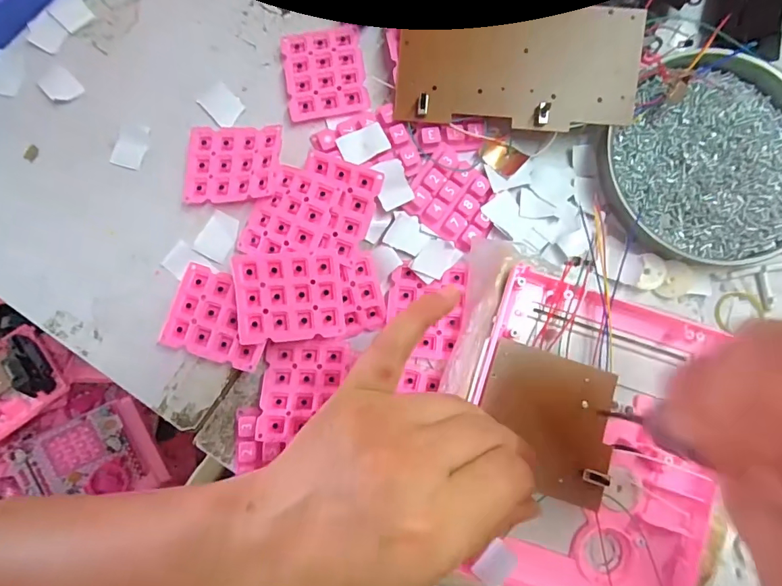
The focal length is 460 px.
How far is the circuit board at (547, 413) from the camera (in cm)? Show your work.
Opposite edges: (478, 405), (611, 448)
Real span ~ 7.4 cm
Apparent span = sqrt((611 - 478)**2 + (448 - 405)**2) = 140 px
Distance = focal length * real span / apparent span = 460 * 7.4 / 140 = 24.3 cm
